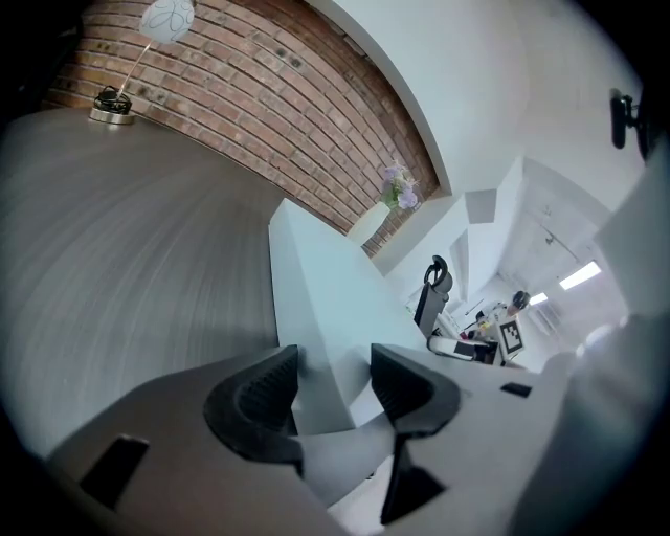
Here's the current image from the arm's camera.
**Looking at this photo, what's the depth of the folder at [313, 282], in mm?**
approx. 126 millimetres

**Along the viewing direction, how far away is the spot at [460, 214], in mm?**
approx. 943 millimetres

**I need the depth offset of the spot at [479, 273] relative to the spot at [392, 247], please. [mm]**
approx. 1404 millimetres

**Can you see whether the spot at [470, 219] or the spot at [400, 131] is farther from the camera?**
the spot at [470, 219]

**Is it more than 580 millimetres from the camera to the spot at [409, 271]? Answer yes or no.**
yes

**distance from camera to the spot at [246, 244], in mm?**
approx. 212 millimetres

